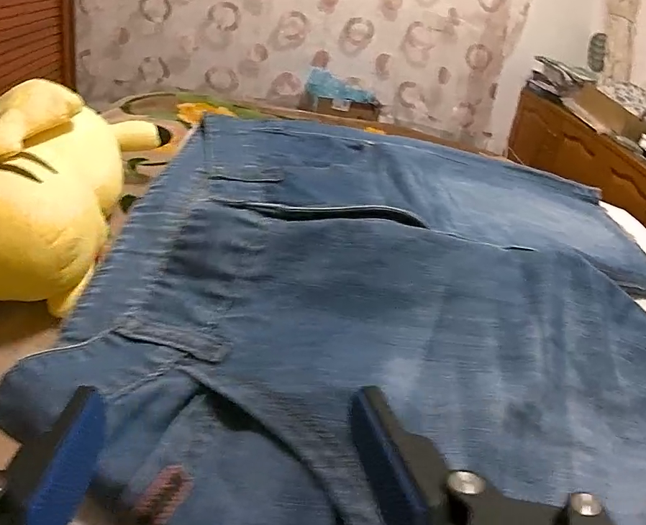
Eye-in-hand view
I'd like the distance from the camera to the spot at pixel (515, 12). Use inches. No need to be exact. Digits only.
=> 72
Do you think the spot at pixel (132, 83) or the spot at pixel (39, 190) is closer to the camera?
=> spot at pixel (39, 190)
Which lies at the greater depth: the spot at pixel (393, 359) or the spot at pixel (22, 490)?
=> spot at pixel (393, 359)
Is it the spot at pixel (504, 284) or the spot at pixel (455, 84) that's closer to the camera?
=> spot at pixel (504, 284)
